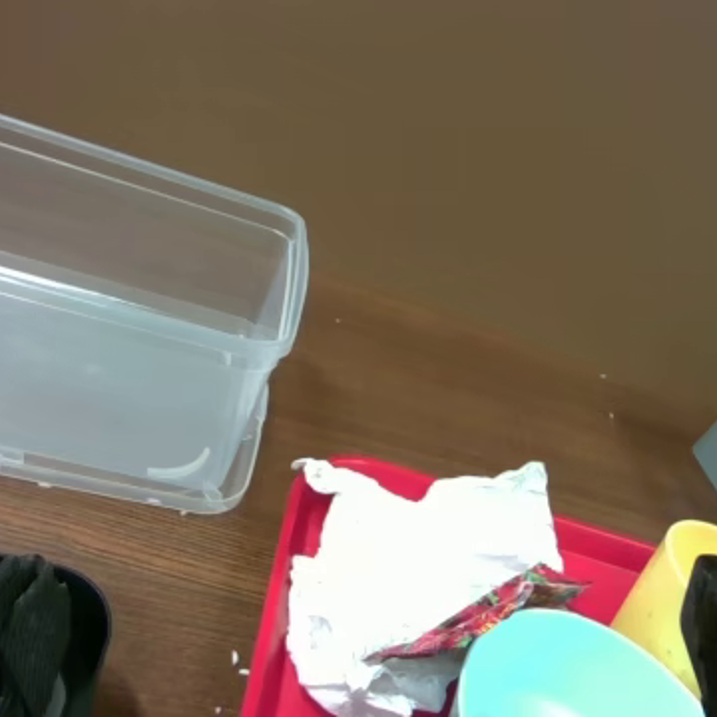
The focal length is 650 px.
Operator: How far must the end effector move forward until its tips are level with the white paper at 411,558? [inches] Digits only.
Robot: 6.7
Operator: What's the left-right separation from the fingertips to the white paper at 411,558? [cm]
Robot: 1.8 to the right
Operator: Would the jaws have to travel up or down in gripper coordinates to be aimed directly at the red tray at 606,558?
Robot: down
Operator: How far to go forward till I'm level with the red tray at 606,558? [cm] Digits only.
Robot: 23.4
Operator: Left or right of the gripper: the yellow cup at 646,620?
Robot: right
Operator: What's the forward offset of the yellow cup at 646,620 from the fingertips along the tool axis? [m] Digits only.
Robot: 0.137
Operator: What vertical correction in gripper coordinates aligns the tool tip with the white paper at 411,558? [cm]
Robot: 15.3 down
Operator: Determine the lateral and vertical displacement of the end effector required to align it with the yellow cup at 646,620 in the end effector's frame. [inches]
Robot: 4.8 to the right / 6.2 down
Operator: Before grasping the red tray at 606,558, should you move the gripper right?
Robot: yep
